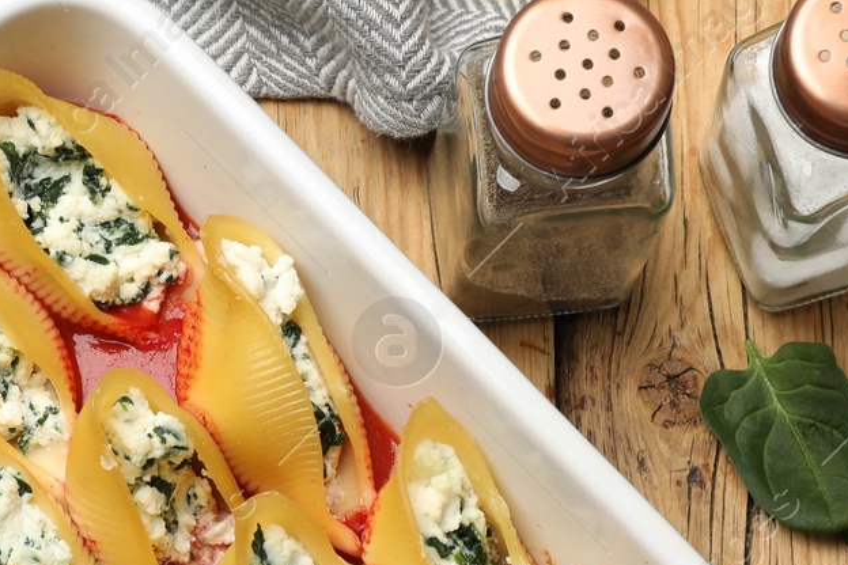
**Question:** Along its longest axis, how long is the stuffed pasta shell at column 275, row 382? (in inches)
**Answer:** Approximately 3.0 in.

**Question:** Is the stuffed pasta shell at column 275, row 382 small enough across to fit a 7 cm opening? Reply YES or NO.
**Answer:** YES.

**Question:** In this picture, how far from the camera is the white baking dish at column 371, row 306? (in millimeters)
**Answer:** Approximately 466 mm.

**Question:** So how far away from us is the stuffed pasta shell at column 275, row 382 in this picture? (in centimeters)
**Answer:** Approximately 46.9 cm.

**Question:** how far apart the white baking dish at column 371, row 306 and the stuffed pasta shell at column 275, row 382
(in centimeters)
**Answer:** Approximately 2.5 cm.

